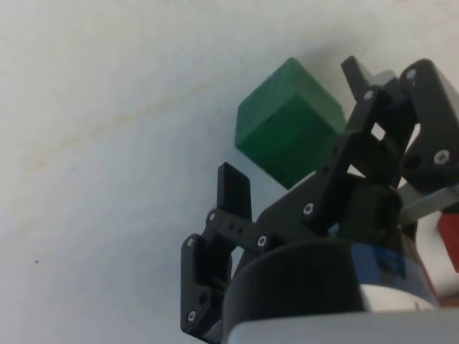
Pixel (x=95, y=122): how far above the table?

0.000 m

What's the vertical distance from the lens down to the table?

0.259 m

